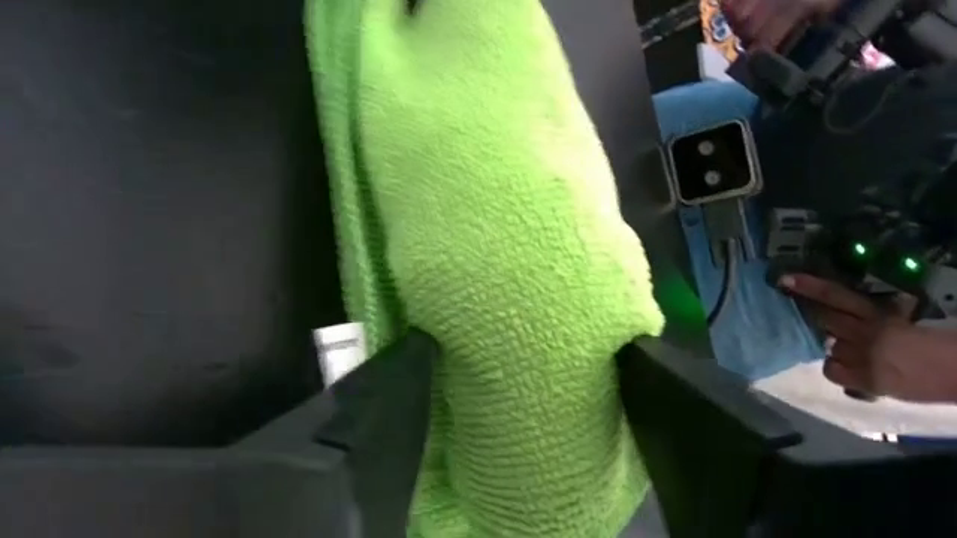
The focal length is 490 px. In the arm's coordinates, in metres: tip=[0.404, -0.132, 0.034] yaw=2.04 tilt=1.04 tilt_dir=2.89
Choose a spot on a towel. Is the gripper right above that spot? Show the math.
Towel: pixel (495, 256)
Going straight down, the gripper lands at: (527, 357)
Gap right in the image ~ -0.020 m
Gap up in the image ~ 0.016 m
Image right, in the arm's axes = (cos(yaw), sin(yaw)) = (cos(2.04), sin(2.04)) = (-0.452, 0.892)
Image up, in the arm's axes = (-sin(yaw), cos(yaw)) = (-0.892, -0.452)
Move = gap right * image right + gap up * image up = -0.020 * (-0.452, 0.892) + 0.016 * (-0.892, -0.452) = (-0.005, -0.025) m
Target = tip + move = (0.404, -0.132) + (-0.005, -0.025) = (0.399, -0.157) m
Length of the move = sqrt((-0.005)**2 + (-0.025)**2) = 0.025 m
Lined up (within 0.02 m)? 0.025 >= 0.02, so no
